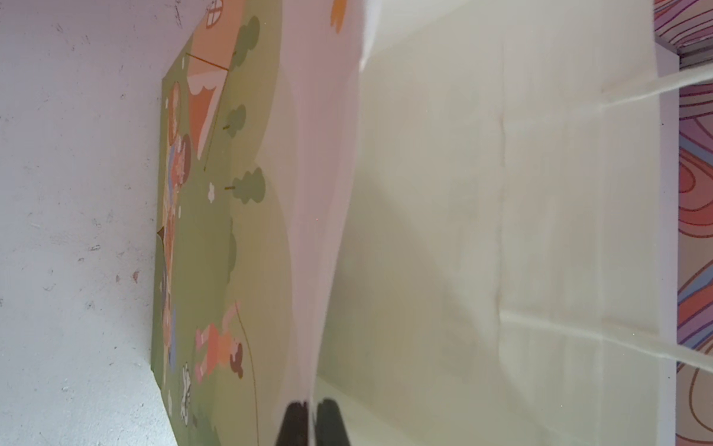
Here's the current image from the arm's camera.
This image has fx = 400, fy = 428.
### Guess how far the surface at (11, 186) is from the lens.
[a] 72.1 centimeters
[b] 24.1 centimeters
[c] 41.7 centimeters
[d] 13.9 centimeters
b

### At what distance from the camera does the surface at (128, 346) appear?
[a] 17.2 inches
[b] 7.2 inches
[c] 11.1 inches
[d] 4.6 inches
c

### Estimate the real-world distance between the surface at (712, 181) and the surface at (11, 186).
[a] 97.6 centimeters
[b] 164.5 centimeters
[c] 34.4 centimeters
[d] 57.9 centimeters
a

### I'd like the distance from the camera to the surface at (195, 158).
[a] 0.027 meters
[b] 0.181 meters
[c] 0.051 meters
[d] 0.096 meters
b

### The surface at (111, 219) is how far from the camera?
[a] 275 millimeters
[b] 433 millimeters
a

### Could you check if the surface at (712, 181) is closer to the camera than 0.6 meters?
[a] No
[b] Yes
a

